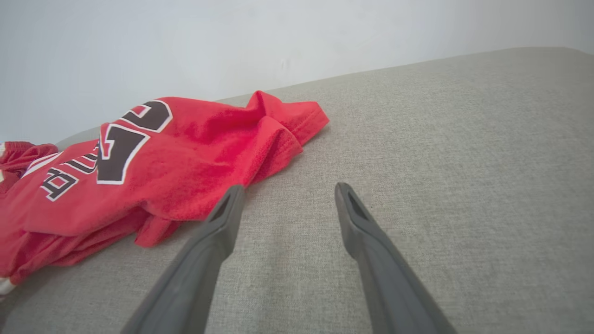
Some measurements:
**What's the distance from my viewpoint to the spot at pixel (362, 200)? [centimetres] Roughly is fine.**
Maybe 16 centimeters.

**Please compute the straight-line distance between the spot at pixel (120, 95) and the spot at pixel (490, 244). [centimetres] Roughly is fine.**
Best guess: 83 centimeters.

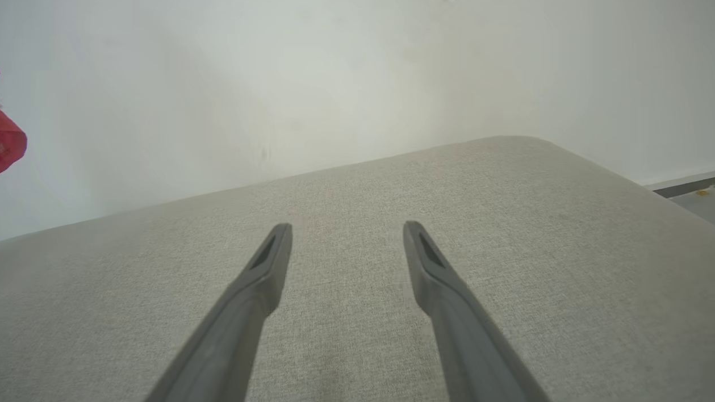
**What's the distance from my viewpoint to the spot at pixel (368, 50)? [centimetres] Roughly is fine.**
Maybe 51 centimeters.

**Please compute the straight-line distance between the spot at pixel (654, 361) and the spot at pixel (628, 111). [centimetres] Roughly is fine.**
Best guess: 67 centimeters.

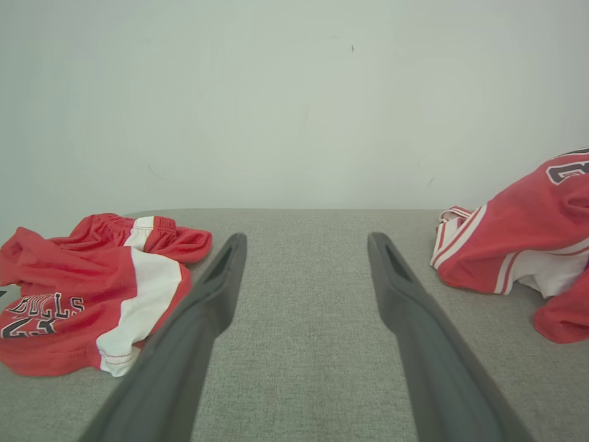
**What's the distance from my viewpoint to the spot at pixel (155, 110)? [centimetres] Roughly is fine.**
Maybe 59 centimeters.

**Please compute the straight-line distance between the spot at pixel (155, 110) and the spot at pixel (221, 314). [centimetres] Roughly is fine.**
Best guess: 61 centimeters.

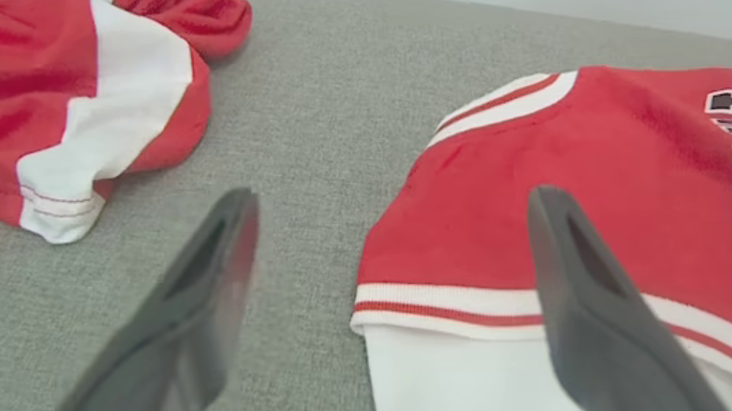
**What's the distance from my viewpoint to the spot at pixel (456, 361)? [centimetres] Roughly is fine.**
Maybe 21 centimeters.

**Please compute the straight-line distance between the spot at pixel (488, 8) and the spot at pixel (631, 145). [centimetres] Roughly is fine.**
Best guess: 23 centimeters.

